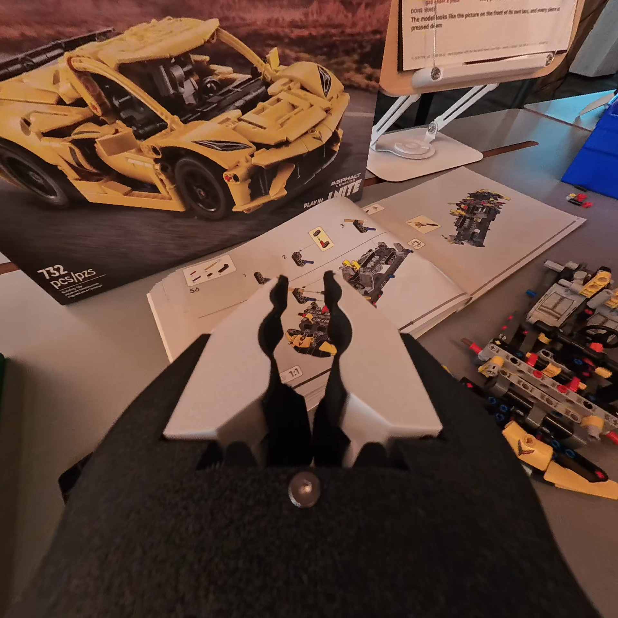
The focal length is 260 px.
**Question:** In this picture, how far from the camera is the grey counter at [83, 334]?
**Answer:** 24.1 centimeters

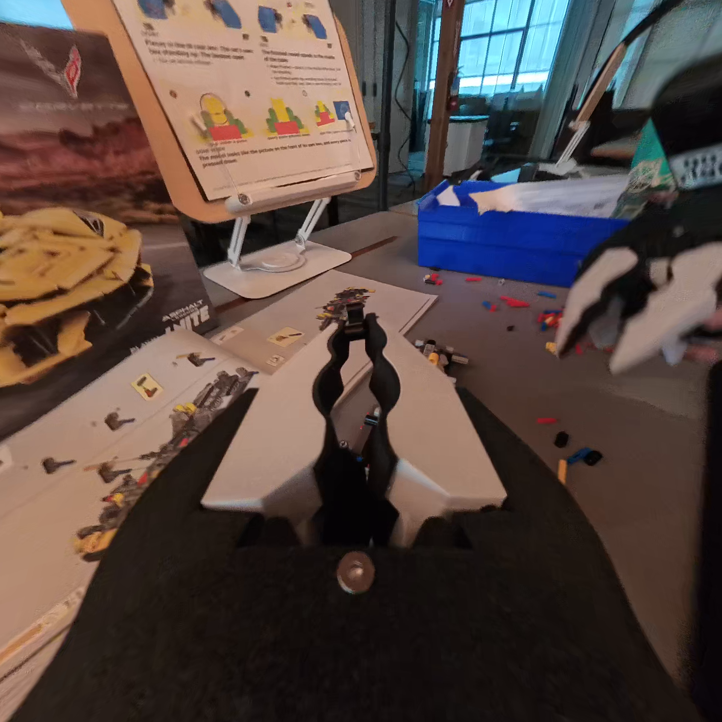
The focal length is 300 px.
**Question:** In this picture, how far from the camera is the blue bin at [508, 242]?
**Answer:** 44.6 centimeters

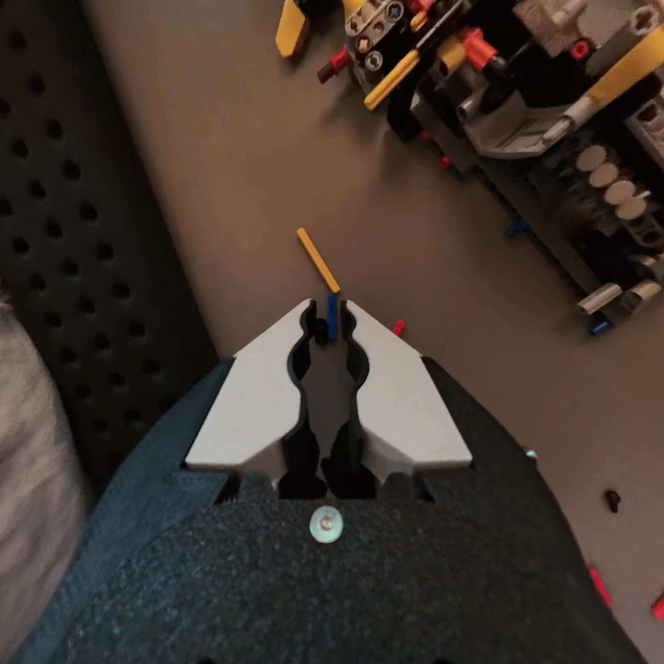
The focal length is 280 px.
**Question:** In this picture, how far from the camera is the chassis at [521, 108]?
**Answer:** 12.0 centimeters

